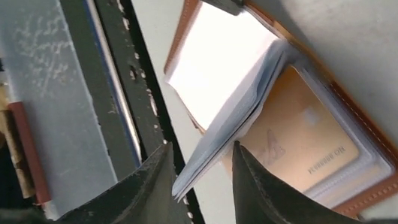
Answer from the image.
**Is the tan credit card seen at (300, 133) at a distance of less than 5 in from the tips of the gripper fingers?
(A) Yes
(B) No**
A

